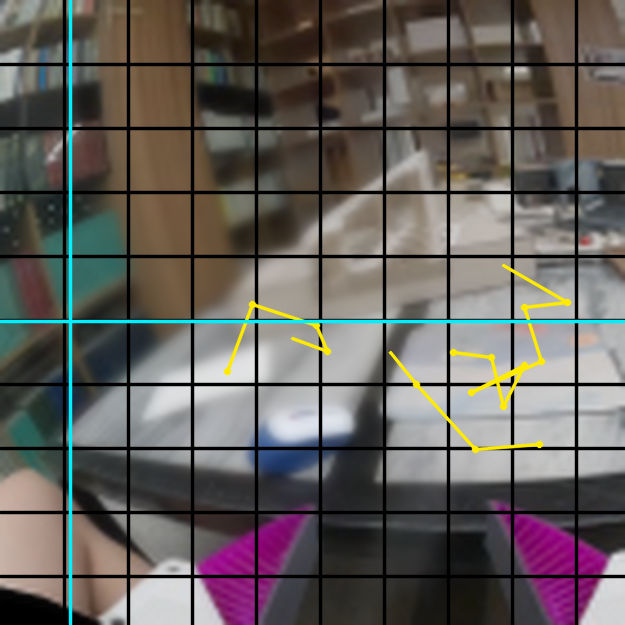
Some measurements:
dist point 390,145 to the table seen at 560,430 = 7.28 m.
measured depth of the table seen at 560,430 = 0.28 m.
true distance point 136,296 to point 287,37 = 2.56 m.
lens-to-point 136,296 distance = 1.73 m.
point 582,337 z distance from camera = 0.40 m.
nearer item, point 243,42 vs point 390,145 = Point 243,42.
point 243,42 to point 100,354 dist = 2.64 m.
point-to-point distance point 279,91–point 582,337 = 3.24 m.
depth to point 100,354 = 1.41 m.
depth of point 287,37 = 2.75 m.
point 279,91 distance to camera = 2.93 m.
